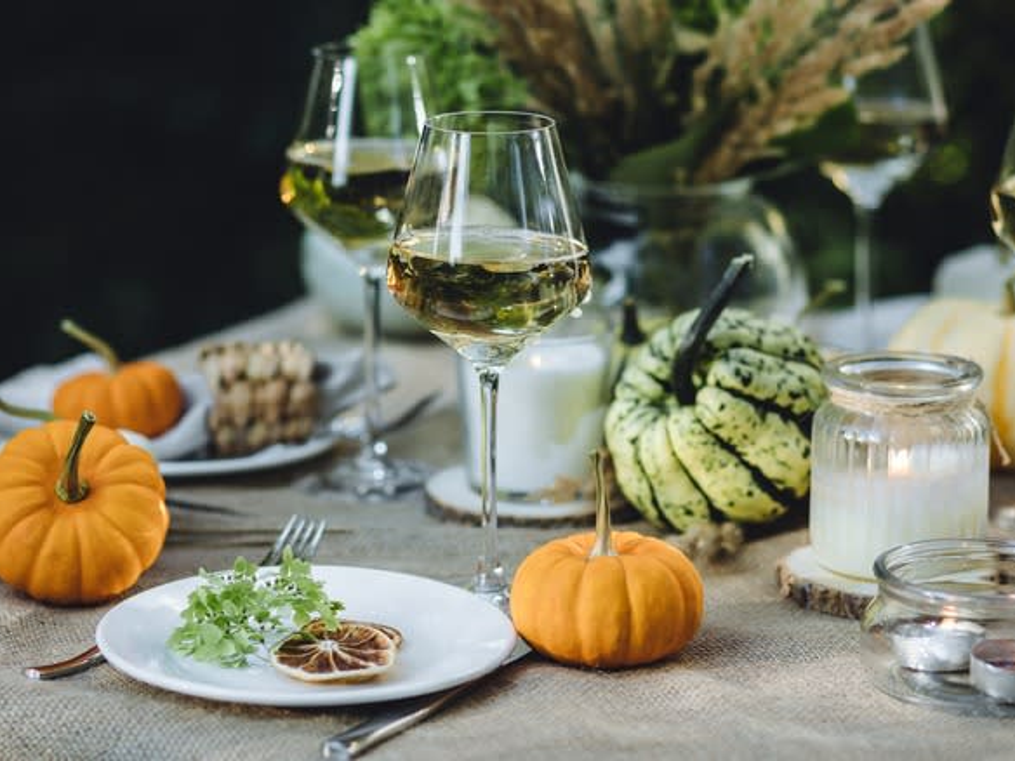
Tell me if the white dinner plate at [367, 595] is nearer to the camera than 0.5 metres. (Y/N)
N.

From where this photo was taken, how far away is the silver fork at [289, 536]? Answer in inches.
51.6 inches.

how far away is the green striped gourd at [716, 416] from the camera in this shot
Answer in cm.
130.4 centimetres.

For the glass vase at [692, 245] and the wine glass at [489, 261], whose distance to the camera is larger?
The glass vase.

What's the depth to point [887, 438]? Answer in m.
1.204 metres.

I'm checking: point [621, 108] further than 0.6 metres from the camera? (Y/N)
Y.

